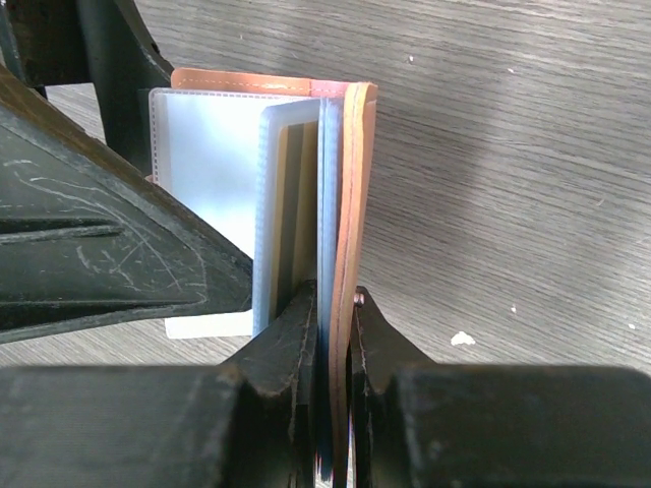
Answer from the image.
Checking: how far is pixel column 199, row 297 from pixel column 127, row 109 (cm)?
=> around 10.7 cm
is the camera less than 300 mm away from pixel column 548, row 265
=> yes
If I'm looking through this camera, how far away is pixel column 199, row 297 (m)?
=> around 0.112 m
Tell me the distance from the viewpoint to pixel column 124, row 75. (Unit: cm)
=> around 17.5 cm
